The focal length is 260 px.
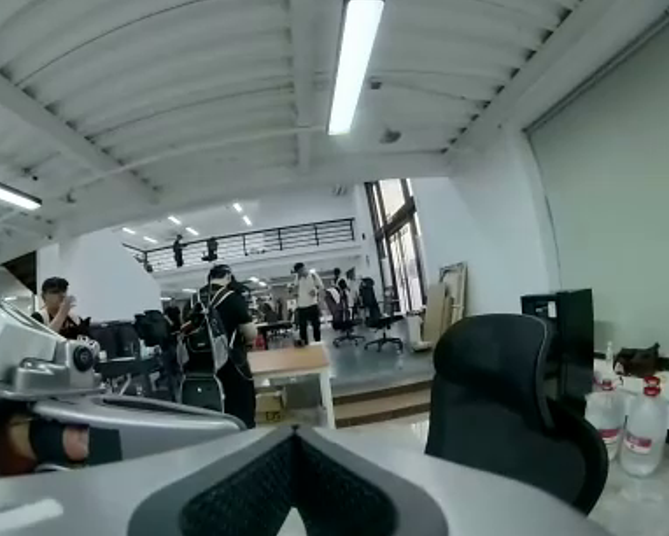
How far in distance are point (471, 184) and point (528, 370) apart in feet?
11.060

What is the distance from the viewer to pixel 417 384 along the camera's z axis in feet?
9.186

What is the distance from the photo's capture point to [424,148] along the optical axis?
330.3 centimetres

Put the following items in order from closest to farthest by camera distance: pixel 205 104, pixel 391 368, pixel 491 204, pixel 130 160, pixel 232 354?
1. pixel 232 354
2. pixel 205 104
3. pixel 130 160
4. pixel 491 204
5. pixel 391 368

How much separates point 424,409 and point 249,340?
1.973 metres

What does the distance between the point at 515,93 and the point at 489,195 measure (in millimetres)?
1147

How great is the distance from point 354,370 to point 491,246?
2352mm

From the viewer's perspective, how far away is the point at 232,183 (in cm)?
305.5

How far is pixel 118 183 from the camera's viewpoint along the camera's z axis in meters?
2.326

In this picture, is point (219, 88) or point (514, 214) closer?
point (219, 88)

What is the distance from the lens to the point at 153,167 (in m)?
2.521

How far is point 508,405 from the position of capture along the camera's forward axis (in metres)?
0.417

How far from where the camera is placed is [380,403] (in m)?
2.607

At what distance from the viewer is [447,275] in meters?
3.956

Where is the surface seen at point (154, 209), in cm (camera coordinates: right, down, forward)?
(-227.3, -80.9, 293.4)

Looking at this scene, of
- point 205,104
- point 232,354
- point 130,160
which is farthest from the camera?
point 130,160

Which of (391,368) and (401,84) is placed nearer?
(401,84)

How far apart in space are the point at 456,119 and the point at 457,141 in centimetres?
45.8

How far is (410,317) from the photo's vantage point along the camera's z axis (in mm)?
4490

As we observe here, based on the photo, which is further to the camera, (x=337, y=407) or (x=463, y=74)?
(x=337, y=407)

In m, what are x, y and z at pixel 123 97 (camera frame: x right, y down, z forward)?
(-1.533, -1.355, 1.472)

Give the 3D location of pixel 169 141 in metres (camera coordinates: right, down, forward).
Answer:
(-1.561, -1.280, 2.179)

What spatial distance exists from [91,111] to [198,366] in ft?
7.151
